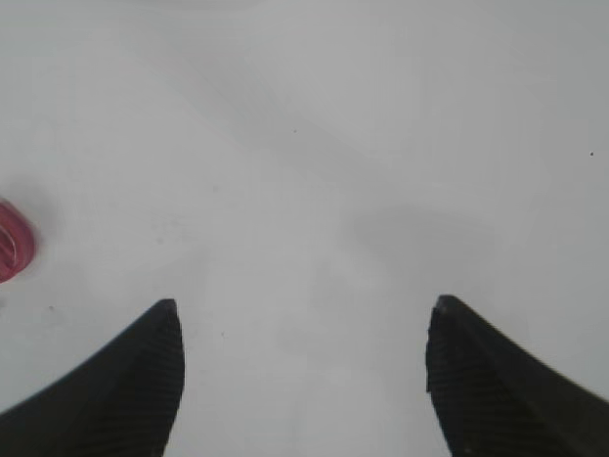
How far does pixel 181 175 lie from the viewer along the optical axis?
0.28 meters

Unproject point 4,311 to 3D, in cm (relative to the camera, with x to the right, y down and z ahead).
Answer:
(-17.1, 4.7, 27.9)

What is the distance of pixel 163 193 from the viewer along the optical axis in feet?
0.92

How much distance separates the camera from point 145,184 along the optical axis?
27.7 cm

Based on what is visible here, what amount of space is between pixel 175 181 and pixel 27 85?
0.298ft

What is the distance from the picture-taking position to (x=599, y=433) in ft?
0.22

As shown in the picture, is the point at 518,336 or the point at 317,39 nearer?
the point at 317,39

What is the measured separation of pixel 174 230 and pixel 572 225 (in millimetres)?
262

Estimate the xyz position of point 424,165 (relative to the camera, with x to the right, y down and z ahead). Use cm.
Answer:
(7.6, -4.0, 30.2)

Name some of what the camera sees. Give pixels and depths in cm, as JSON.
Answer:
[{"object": "pink sharpener", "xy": [10, 242], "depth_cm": 25.7}]

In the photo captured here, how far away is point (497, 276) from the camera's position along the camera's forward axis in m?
0.33

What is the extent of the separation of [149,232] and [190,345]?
0.246ft

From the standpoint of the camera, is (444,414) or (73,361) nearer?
(444,414)

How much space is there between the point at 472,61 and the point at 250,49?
13.6cm

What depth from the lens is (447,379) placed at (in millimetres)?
107

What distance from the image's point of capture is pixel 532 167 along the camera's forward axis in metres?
0.31

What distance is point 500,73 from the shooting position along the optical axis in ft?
0.98

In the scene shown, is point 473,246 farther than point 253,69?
Yes
